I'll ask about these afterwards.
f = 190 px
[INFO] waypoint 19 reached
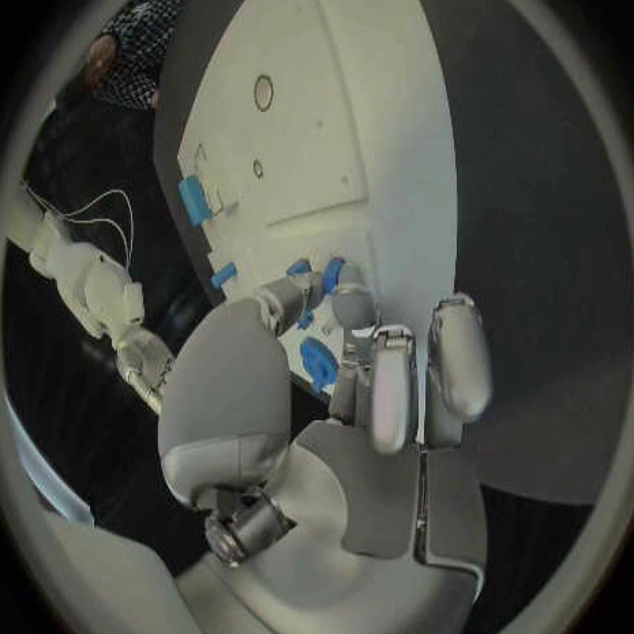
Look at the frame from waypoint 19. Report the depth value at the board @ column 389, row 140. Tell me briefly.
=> Close to 7.4 centimeters.
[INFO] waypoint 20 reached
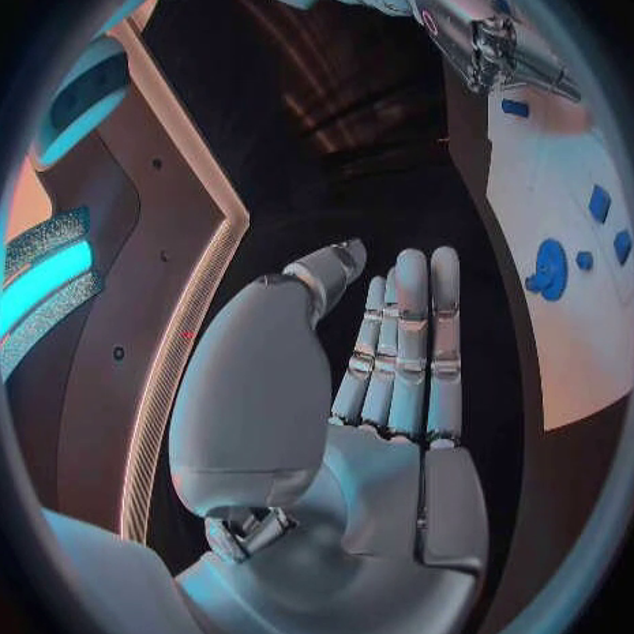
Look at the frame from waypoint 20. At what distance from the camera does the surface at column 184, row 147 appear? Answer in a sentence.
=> The depth is 108.9 centimeters.
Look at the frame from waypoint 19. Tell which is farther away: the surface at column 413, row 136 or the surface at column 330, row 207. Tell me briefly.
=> The surface at column 330, row 207, I'd say.
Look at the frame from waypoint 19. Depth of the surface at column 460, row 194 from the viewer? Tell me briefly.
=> 6.5 centimeters.
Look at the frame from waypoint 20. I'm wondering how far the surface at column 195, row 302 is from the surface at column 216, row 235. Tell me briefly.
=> Best guess: 54.7 centimeters.
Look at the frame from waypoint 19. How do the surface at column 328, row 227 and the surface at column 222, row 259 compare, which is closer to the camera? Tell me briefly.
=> The surface at column 328, row 227, it seems.
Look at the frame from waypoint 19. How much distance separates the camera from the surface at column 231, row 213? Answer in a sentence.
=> The depth is 20.5 centimeters.
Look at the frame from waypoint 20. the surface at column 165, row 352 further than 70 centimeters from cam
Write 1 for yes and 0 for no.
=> 1
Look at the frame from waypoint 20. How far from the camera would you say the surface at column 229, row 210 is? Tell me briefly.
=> Somewhere near 161.6 centimeters.
